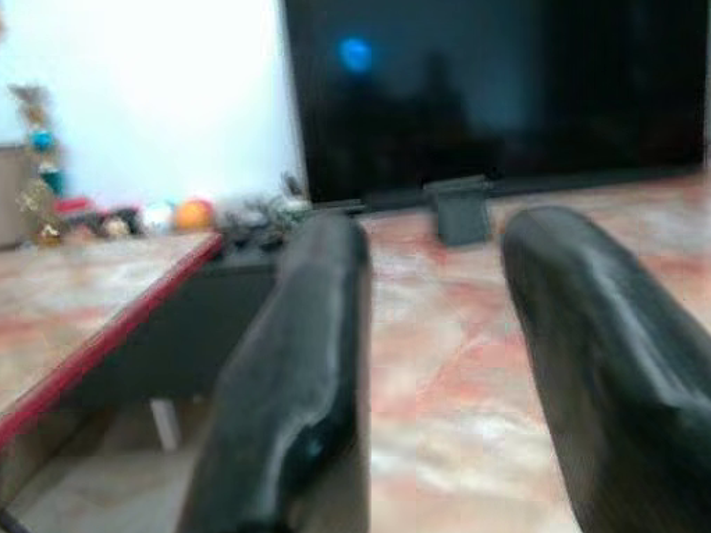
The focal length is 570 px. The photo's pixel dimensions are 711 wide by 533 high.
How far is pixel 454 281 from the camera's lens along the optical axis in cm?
59.8

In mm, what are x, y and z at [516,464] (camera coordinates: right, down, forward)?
(87, 107, 305)

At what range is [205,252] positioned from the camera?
0.910 metres

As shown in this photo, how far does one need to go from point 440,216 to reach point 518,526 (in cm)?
48.0

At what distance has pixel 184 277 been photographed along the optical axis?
82.3cm

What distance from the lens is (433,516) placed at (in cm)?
27.6

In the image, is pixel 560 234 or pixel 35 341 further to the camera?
pixel 35 341

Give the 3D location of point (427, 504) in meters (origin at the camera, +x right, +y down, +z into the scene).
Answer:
(0.036, 0.119, 0.285)

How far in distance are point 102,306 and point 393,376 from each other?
1.320ft

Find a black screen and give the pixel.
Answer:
[497,60]

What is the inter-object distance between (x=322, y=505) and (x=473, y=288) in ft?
1.703

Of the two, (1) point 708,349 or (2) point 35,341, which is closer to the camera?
(1) point 708,349

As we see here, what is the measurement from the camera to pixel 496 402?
36.5cm

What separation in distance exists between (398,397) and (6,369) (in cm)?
36.7

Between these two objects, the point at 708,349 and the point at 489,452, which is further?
the point at 489,452

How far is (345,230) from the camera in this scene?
94 mm

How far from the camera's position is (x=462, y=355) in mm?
434

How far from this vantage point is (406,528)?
0.272 meters
